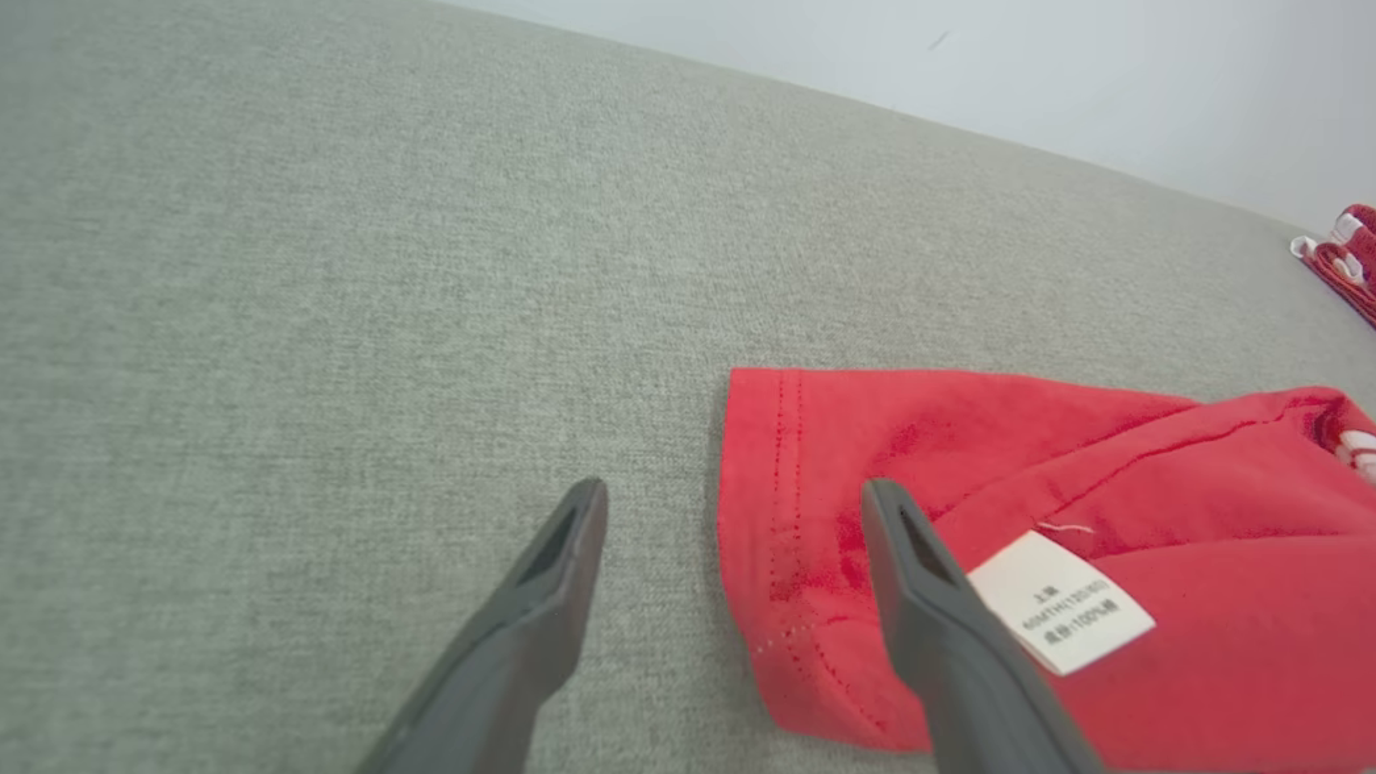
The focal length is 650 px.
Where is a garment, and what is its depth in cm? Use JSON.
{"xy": [1355, 644], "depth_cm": 12.0}
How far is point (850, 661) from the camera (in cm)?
11.6
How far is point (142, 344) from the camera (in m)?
0.124
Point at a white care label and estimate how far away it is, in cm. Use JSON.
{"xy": [1070, 614], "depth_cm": 11.6}
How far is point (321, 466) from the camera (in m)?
0.120
